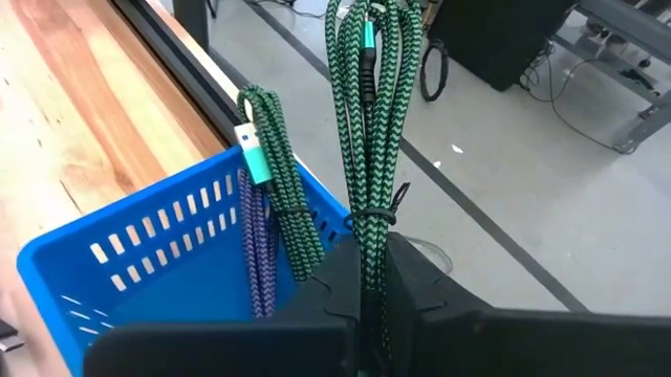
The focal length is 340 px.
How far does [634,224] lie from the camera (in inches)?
63.08

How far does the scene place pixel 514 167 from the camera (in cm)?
161.7

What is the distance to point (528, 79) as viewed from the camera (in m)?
2.144

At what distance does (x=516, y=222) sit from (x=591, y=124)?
112.2cm

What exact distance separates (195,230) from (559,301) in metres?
1.453

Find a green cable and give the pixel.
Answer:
[368,115]

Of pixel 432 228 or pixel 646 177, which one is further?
pixel 646 177

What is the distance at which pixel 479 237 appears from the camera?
1322mm

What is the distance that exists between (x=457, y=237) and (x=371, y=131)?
4.237 ft

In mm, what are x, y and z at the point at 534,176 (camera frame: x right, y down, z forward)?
(962, -67, 1612)

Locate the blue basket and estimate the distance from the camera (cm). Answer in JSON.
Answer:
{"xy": [157, 261], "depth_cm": 16.8}

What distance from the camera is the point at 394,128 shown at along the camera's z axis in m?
0.107

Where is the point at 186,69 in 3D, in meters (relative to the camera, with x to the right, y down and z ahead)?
(-0.109, -0.090, 0.251)

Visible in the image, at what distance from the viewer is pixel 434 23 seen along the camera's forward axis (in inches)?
78.81

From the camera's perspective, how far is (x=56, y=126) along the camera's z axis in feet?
0.714

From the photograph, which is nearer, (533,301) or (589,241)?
(533,301)

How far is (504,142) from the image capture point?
170.6cm

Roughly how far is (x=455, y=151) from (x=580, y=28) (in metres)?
1.345

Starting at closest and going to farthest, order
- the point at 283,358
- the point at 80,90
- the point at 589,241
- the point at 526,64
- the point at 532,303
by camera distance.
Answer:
1. the point at 283,358
2. the point at 80,90
3. the point at 532,303
4. the point at 589,241
5. the point at 526,64
